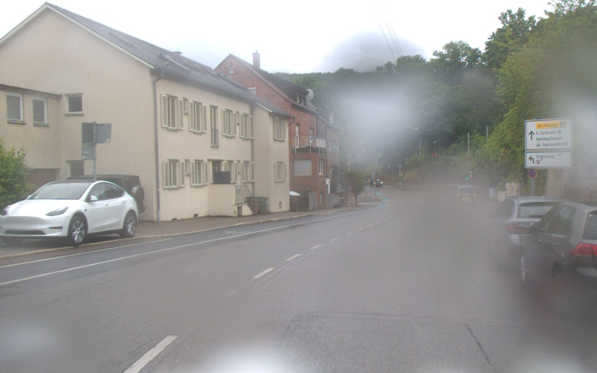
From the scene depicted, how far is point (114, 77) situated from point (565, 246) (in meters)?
23.8

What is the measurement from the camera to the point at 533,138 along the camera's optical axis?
26325 mm

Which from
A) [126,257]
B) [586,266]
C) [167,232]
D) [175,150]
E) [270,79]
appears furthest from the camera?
[270,79]

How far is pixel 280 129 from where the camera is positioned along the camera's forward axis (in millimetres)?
43387

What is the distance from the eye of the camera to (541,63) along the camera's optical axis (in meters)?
33.8

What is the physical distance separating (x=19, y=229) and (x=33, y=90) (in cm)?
1579

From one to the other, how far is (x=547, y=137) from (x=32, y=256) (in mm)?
20631

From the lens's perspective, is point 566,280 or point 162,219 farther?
point 162,219

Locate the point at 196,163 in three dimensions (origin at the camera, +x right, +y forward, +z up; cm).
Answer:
(-521, 3199, 111)

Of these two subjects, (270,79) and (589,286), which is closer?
(589,286)

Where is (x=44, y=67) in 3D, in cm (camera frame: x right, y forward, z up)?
(-1151, 2864, 517)

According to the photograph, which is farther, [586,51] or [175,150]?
[586,51]

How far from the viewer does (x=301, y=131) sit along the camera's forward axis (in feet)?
179

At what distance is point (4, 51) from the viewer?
29.1 metres

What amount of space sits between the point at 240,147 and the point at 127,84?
1165 cm

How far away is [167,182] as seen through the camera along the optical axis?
1123 inches

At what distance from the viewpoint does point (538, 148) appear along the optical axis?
26.2m

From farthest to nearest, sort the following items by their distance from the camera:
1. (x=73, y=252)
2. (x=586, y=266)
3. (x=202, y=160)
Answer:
1. (x=202, y=160)
2. (x=73, y=252)
3. (x=586, y=266)

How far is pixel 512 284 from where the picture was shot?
34.0ft

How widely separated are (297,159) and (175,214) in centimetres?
2290

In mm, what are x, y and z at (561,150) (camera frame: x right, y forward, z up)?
(10878, 25461, 1424)

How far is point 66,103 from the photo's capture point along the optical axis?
28485mm

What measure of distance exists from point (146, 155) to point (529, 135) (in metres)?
16.6
